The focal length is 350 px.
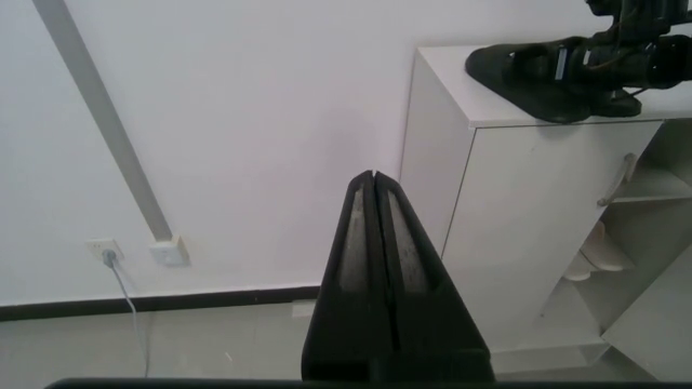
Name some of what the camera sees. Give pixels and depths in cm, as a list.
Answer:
- cabinet [519,238]: 50.2 cm

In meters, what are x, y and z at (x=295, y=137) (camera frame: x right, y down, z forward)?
(-0.092, -0.116, 0.670)

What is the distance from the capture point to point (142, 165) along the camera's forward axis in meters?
0.685

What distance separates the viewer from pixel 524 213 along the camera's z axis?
46.6 cm

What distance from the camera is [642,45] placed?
305mm

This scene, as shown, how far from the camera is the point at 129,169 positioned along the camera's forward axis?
0.672m

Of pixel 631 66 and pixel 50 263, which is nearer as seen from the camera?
pixel 631 66

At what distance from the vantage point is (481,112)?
383 mm

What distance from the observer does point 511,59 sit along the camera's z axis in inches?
15.67

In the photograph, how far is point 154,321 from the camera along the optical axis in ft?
3.185

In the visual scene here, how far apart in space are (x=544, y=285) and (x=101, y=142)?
82.9 cm

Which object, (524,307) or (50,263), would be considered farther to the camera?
(50,263)

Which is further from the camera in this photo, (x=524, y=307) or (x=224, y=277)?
(x=224, y=277)

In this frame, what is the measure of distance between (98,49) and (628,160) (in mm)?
756

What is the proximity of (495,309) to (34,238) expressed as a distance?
99.1 cm

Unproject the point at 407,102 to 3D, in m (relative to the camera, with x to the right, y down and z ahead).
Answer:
(0.113, -0.176, 0.639)

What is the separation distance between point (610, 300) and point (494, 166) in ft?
2.059

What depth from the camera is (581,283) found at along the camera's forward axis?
0.880 metres
